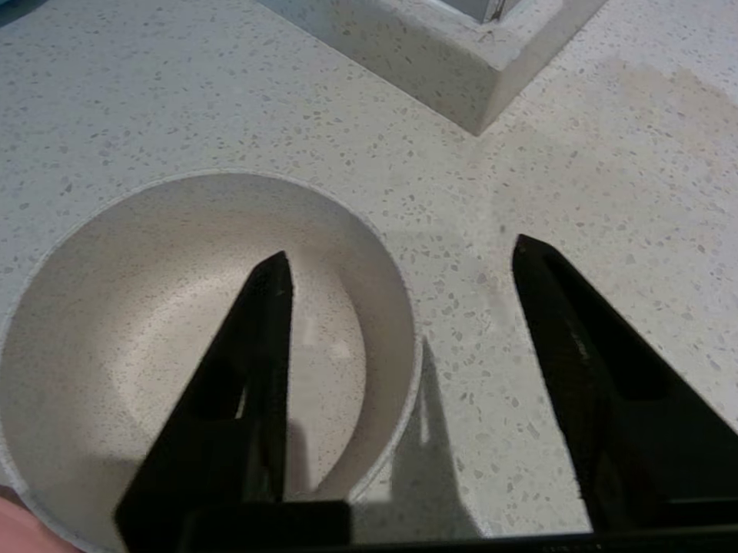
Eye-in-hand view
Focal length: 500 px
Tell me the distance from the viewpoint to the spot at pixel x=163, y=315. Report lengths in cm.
20.0
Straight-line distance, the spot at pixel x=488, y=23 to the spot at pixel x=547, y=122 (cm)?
6.9
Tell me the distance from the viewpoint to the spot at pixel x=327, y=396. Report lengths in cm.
19.1
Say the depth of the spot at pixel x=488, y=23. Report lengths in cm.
24.0
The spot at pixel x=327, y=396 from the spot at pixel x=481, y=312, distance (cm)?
7.8
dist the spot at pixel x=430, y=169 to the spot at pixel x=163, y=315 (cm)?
14.6
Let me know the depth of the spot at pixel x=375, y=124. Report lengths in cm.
26.7
